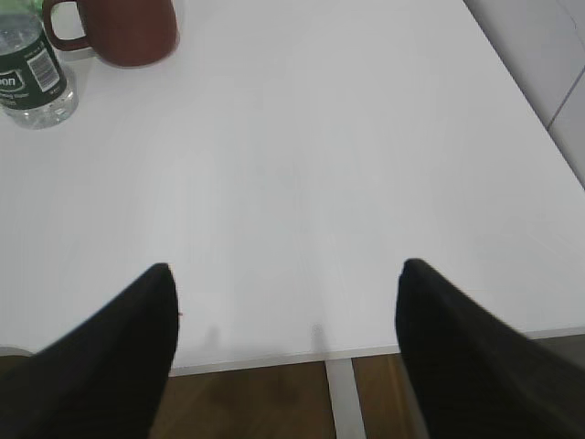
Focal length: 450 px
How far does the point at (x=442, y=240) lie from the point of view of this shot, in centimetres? 32.0
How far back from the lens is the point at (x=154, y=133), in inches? 14.8
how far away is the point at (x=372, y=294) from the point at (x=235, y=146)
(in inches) 6.4
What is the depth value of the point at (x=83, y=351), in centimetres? 7.8
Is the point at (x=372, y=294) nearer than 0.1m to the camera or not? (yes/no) no
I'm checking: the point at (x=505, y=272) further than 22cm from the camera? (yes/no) yes
